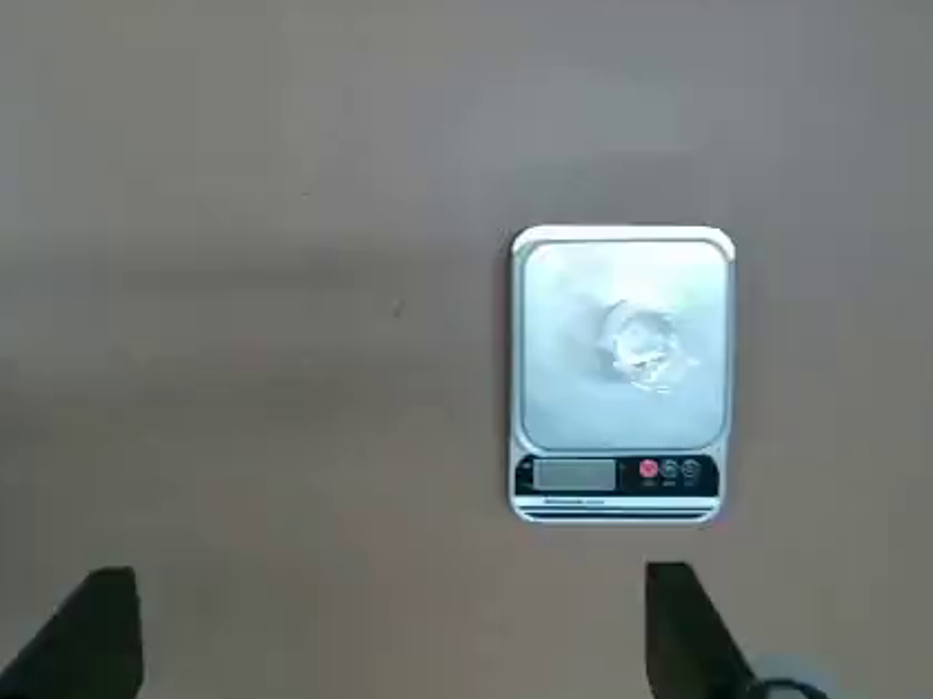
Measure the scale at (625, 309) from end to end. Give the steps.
True span ≈ 19.9 cm
Endpoints: (617, 519), (624, 227)
Apparent span = √((624 - 617)² + (519 - 227)²) = 292 px
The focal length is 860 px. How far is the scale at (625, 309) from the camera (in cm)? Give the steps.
Distance from the camera = focal length · true span / apparent span = 860 · 19.9 / 292 = 58.6 cm
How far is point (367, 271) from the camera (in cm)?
58.8
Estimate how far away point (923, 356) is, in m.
0.589
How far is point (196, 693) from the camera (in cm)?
61.5
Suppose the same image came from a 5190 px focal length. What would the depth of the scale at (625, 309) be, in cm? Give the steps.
Distance from the camera = focal length · true span / apparent span = 5190 · 19.9 / 292 = 353.7 cm
